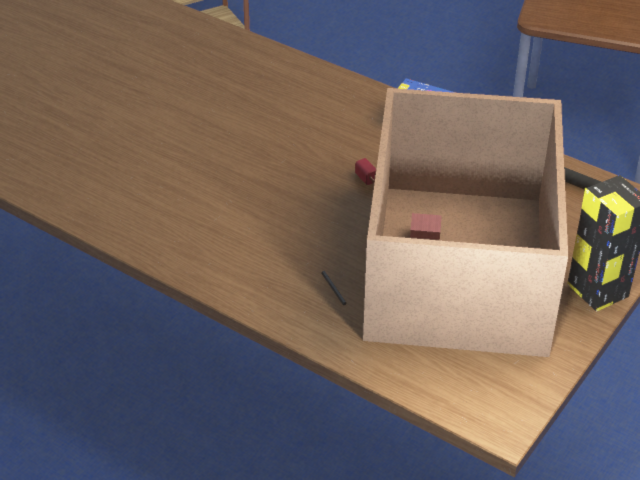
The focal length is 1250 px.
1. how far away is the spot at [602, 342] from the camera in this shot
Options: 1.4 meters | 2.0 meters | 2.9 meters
2.0 meters
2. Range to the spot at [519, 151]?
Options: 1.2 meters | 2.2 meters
2.2 meters
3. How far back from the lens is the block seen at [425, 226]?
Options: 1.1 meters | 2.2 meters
2.2 meters
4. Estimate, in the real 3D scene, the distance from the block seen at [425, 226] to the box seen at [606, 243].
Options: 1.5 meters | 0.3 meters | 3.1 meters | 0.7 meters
0.3 meters
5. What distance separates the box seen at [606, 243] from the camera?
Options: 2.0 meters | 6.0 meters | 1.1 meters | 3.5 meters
2.0 meters
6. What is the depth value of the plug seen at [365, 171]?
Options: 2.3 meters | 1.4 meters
2.3 meters
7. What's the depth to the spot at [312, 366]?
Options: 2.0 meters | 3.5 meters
2.0 meters
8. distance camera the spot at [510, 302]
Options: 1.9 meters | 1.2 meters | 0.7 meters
1.9 meters
